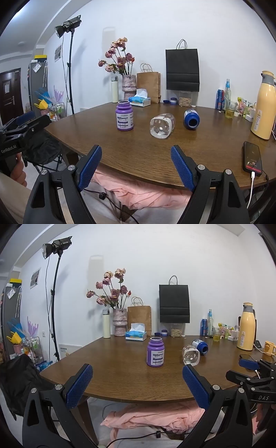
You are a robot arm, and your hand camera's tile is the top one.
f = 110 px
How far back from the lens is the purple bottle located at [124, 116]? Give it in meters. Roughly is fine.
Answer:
Approx. 0.35 m
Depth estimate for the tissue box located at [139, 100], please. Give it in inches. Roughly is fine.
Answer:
Approx. 29 in
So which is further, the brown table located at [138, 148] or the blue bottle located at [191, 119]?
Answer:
The blue bottle
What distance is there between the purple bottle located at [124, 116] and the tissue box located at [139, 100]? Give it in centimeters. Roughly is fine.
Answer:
Approx. 40 cm
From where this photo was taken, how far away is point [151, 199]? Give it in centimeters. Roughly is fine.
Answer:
Approx. 22 cm
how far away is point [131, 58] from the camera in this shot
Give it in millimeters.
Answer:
Approx. 739 mm
